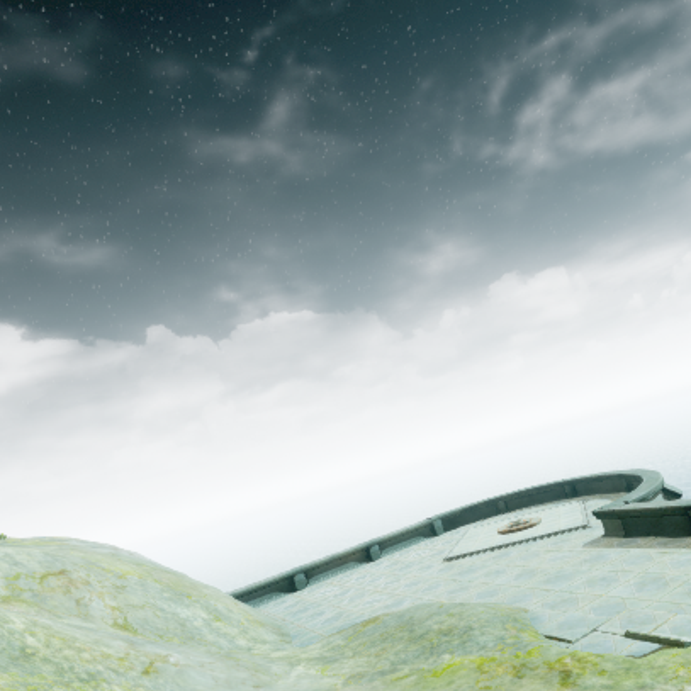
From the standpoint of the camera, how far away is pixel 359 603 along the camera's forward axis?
18748 mm

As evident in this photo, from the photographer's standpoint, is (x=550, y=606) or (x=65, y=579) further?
(x=65, y=579)

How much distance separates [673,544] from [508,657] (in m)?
7.93

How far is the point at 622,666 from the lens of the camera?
7.57 meters

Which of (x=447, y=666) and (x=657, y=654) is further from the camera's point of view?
(x=447, y=666)

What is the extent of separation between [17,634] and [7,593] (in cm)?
555

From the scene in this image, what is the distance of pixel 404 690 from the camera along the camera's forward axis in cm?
927

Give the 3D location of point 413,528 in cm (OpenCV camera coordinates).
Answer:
(364, 920, 2703)

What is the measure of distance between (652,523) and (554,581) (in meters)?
3.86

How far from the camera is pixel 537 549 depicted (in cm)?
1829

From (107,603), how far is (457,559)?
1186cm

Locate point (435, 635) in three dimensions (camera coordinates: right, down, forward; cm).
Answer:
(200, 614, 1145)

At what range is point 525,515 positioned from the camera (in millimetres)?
24941

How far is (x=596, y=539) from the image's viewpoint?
674 inches

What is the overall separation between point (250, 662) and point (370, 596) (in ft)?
28.0

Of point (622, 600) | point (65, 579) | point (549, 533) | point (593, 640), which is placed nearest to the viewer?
point (593, 640)

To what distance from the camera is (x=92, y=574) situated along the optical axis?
1594cm

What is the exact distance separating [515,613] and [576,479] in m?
16.0

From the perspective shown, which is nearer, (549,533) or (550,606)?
(550,606)

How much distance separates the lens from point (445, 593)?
16.6 m

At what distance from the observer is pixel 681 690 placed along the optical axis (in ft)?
21.1

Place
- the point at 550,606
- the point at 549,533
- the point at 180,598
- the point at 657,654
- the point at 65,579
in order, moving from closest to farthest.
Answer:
1. the point at 657,654
2. the point at 550,606
3. the point at 65,579
4. the point at 180,598
5. the point at 549,533

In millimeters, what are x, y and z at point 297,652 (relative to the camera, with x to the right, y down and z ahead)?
(-1006, 7652, 13994)
